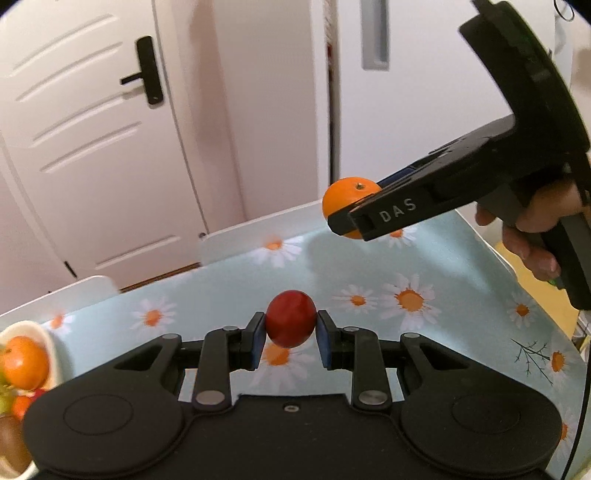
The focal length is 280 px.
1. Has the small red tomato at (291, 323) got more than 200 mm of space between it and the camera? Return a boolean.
False
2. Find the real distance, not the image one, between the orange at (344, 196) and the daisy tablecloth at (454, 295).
My estimate is 160 mm.
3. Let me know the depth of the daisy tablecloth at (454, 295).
Estimated at 245 mm.
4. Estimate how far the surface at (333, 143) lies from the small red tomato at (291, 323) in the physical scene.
Just about 301 mm.
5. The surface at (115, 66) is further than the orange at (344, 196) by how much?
Just about 465 mm.
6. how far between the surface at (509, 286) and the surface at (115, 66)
Approximately 1207 mm.
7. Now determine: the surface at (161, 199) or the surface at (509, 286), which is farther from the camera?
The surface at (161, 199) is farther.
